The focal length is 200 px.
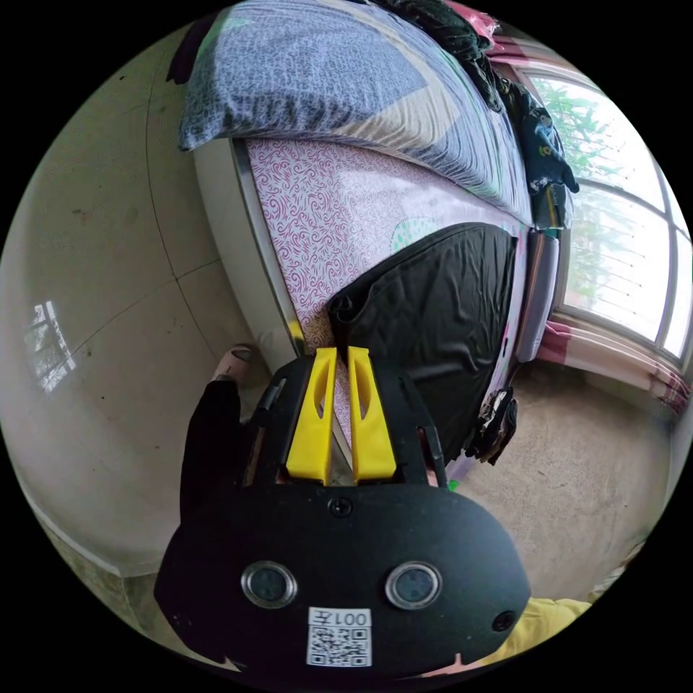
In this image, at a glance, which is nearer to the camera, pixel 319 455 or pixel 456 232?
pixel 319 455

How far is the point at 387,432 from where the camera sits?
7.5 cm

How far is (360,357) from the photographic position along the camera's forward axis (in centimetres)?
11.6

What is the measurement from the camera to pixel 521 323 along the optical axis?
122.7 centimetres

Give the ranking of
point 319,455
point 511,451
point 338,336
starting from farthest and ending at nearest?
point 511,451, point 338,336, point 319,455

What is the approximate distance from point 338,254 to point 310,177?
7.1 centimetres

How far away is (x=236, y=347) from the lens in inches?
30.22

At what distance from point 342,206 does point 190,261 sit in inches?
29.46

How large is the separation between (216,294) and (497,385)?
1.739m

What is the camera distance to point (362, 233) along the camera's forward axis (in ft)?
0.577

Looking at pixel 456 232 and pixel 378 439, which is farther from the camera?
pixel 456 232

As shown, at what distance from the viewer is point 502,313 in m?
0.658

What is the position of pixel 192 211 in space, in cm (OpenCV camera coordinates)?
(-56.7, -50.4, 50.0)

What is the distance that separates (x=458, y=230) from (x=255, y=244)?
1.075 feet

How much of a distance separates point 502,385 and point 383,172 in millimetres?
1850

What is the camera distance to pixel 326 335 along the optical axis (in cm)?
18.8

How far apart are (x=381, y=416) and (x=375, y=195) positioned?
0.669 ft

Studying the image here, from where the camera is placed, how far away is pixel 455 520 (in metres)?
0.041

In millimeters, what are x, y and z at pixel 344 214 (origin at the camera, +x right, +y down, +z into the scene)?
(-4, -121, 157)

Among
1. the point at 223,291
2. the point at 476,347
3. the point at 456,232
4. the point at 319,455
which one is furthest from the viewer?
the point at 223,291

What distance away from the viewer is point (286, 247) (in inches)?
5.46

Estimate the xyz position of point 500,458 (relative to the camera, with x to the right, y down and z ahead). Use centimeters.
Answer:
(111.5, 78.4, 112.1)

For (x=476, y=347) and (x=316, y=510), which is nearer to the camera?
(x=316, y=510)
